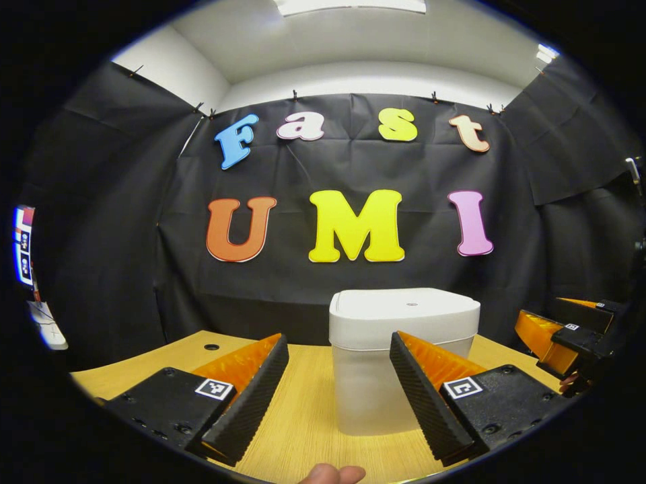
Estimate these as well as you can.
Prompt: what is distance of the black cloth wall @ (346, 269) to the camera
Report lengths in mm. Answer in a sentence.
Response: Looking through the camera, the black cloth wall @ (346, 269) is about 760 millimetres away.

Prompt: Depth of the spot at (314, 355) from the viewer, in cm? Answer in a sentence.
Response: From the viewpoint of this photo, the spot at (314, 355) is 58 centimetres away.

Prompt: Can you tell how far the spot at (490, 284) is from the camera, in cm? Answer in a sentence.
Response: In this image, the depth of the spot at (490, 284) is roughly 64 centimetres.

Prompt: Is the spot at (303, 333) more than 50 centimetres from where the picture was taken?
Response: Yes.

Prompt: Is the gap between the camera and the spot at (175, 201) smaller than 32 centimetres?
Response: No.

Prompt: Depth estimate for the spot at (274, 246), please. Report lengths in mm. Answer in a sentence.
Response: The spot at (274, 246) has a depth from the camera of 798 millimetres.

